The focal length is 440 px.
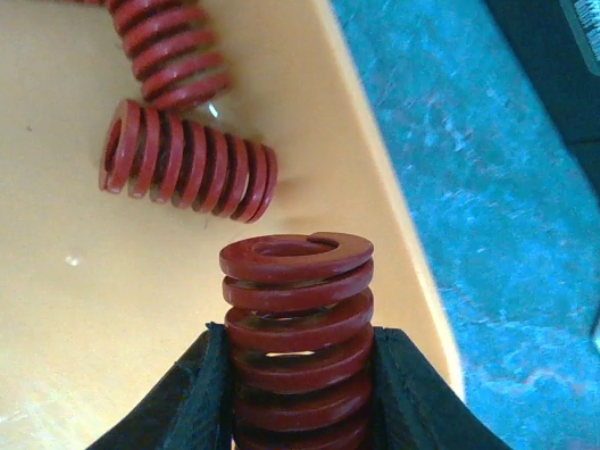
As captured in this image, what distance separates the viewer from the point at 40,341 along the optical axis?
0.14m

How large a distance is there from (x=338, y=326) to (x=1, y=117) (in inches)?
4.93

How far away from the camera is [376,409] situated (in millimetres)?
89

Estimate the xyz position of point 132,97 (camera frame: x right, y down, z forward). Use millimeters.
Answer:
(-60, -46, 158)

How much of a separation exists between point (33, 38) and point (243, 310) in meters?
0.12

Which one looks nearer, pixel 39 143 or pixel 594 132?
pixel 39 143

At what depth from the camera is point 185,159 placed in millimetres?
141

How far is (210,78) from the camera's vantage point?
0.15 meters

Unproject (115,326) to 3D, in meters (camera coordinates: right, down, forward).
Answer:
(-0.064, 0.035, 0.154)

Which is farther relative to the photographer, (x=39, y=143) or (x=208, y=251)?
(x=208, y=251)

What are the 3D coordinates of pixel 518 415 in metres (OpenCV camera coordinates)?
(0.138, 0.120, 0.276)

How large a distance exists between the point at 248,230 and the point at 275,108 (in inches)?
1.97

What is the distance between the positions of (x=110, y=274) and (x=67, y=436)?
53mm

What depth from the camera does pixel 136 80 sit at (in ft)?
0.52

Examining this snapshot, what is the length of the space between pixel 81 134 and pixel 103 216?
2.8cm

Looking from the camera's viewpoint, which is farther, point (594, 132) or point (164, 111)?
point (594, 132)

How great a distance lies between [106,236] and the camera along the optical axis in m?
0.15

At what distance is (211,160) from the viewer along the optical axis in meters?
0.14

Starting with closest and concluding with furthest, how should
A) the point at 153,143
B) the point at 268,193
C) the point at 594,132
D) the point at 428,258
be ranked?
the point at 153,143 → the point at 268,193 → the point at 428,258 → the point at 594,132

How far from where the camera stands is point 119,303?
15.5cm

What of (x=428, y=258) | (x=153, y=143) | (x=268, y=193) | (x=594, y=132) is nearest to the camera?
(x=153, y=143)

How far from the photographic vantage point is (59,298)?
0.475 ft

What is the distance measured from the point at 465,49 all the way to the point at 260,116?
0.16 m
